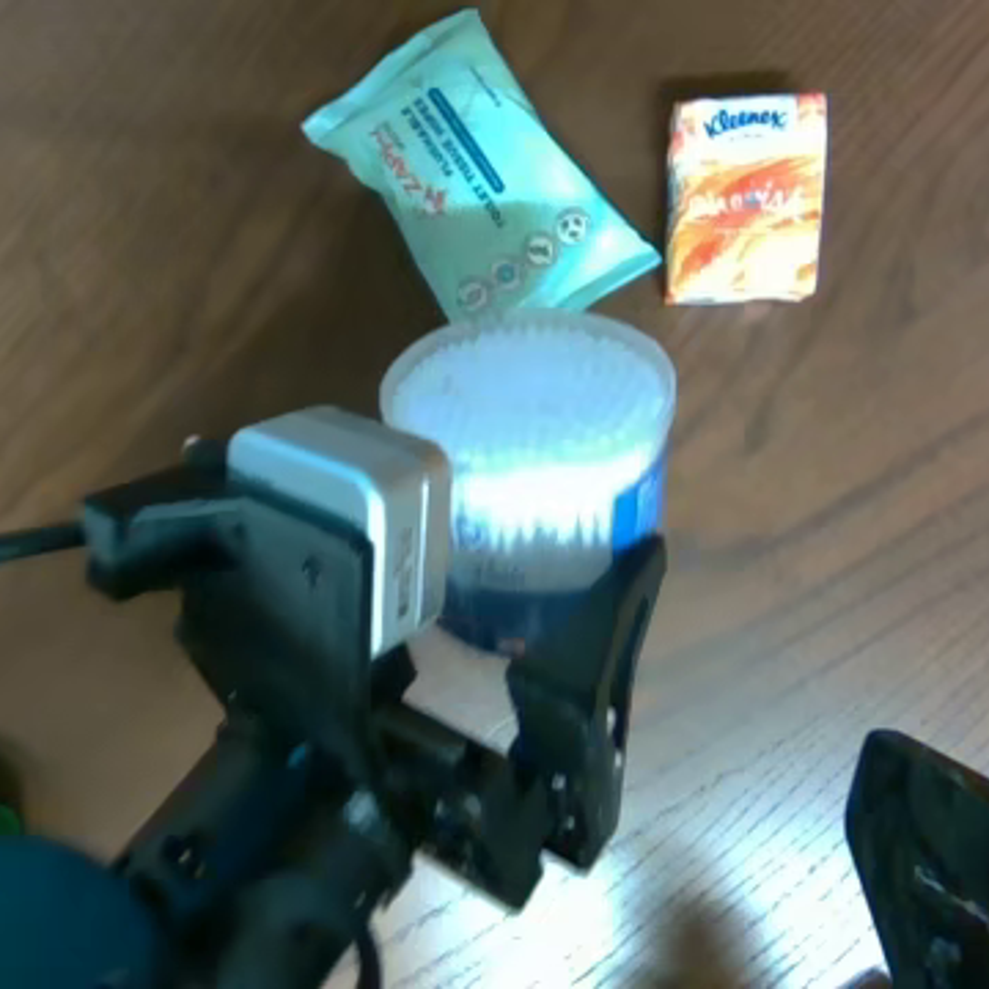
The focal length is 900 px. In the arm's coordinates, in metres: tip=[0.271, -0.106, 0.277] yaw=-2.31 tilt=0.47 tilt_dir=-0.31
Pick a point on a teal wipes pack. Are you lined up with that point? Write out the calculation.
Teal wipes pack: pixel (523, 243)
Going straight down, the gripper lands at: (529, 571)
Offset right in the picture: about -0.002 m
Offset up in the picture: about 0.131 m
Picture right, in the arm's axes = (cos(yaw), sin(yaw)) = (cos(-2.31), sin(-2.31)) = (-0.674, -0.739)
Picture up, in the arm's axes = (-sin(yaw), cos(yaw)) = (0.739, -0.674)
Move = offset right * picture right + offset up * picture up = -0.002 * (-0.674, -0.739) + 0.131 * (0.739, -0.674) = (0.098, -0.087) m
Target = tip + move = (0.271, -0.106) + (0.098, -0.087) = (0.369, -0.193) m
Length of the move = sqrt(0.098^2 + (-0.087)^2) = 0.131 m
Lined up (within 0.02 m)? 0.131 >= 0.02, so no
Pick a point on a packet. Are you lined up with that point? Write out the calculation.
Packet: pixel (751, 138)
Going straight down, the gripper lands at: (529, 571)
Offset right in the picture: about 0.081 m
Offset up in the picture: about 0.163 m
Picture right, in the arm's axes = (cos(yaw), sin(yaw)) = (cos(-2.31), sin(-2.31)) = (-0.674, -0.739)
Picture up, in the arm's axes = (-sin(yaw), cos(yaw)) = (0.739, -0.674)
Move = offset right * picture right + offset up * picture up = 0.081 * (-0.674, -0.739) + 0.163 * (0.739, -0.674) = (0.066, -0.170) m
Target = tip + move = (0.271, -0.106) + (0.066, -0.170) = (0.337, -0.276) m
Length of the move = sqrt(0.066^2 + (-0.170)^2) = 0.182 m
Lined up (within 0.02 m)? 0.182 >= 0.02, so no
